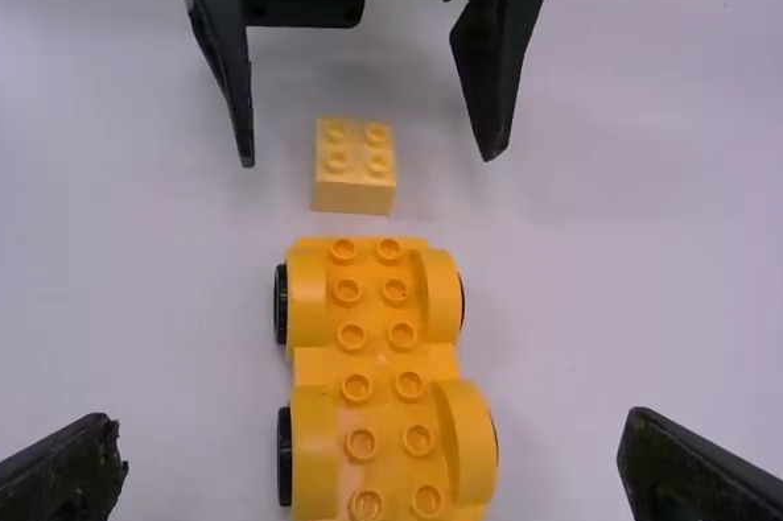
Compute the distance along the gripper's forward axis from the finger tips to the pale yellow four-stud block. (in centimeters)
Answer:
12.7 cm
Is the pale yellow four-stud block left or right of the gripper, and by how much in centimeters?
Answer:
Left: 0.6 cm
need the TCP aimed at the pale yellow four-stud block, camera frame up or down?
Answer:
Up
